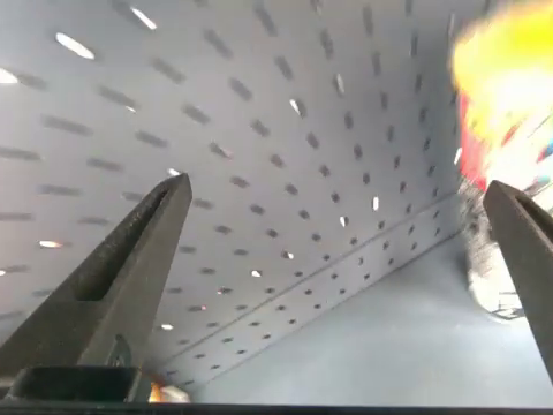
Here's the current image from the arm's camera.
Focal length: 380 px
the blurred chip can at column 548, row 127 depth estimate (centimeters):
15.1
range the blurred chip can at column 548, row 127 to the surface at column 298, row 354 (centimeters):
23.9
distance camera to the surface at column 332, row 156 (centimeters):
24.0
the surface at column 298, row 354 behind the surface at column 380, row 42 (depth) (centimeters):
9.8
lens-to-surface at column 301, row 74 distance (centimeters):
20.5
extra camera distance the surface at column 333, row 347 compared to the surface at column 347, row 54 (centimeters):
9.4
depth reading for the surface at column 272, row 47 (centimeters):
19.2
